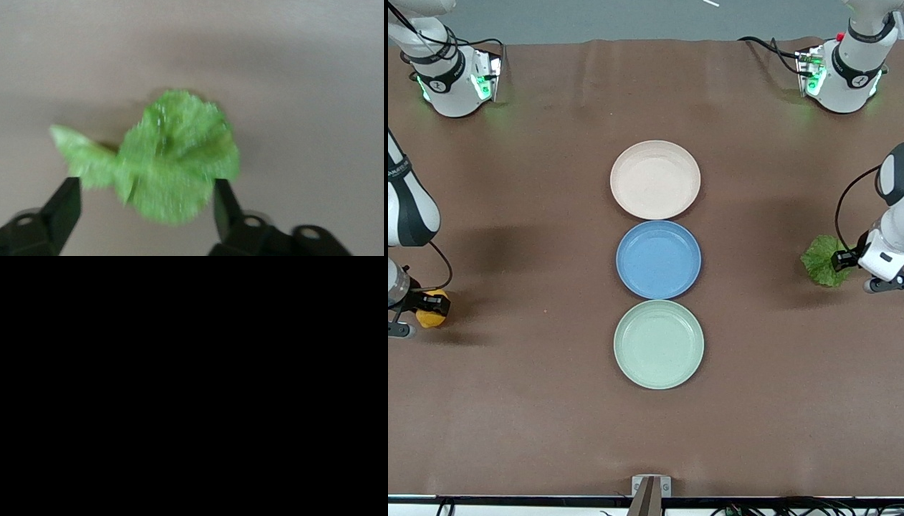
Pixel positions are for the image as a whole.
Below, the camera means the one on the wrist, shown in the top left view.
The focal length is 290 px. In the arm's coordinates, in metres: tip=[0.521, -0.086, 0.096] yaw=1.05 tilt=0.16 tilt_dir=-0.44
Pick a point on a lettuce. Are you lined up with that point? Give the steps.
Lettuce: pixel (166, 158)
Going straight down, the gripper lands at: (151, 138)
Offset right in the picture ~ 0.012 m
Offset up in the picture ~ -0.019 m
Picture right, in the arm's axes = (cos(yaw), sin(yaw)) = (cos(1.05), sin(1.05)) = (0.498, 0.867)
Picture up, in the arm's axes = (-sin(yaw), cos(yaw)) = (-0.867, 0.498)
Move = offset right * picture right + offset up * picture up = 0.012 * (0.498, 0.867) + (-0.019) * (-0.867, 0.498) = (0.022, 0.001) m
Target = tip + move = (0.521, -0.086) + (0.022, 0.001) = (0.543, -0.085) m
Length of the move = sqrt(0.022**2 + 0.001**2) = 0.022 m
Lined up (within 0.02 m)? 0.022 >= 0.02, so no
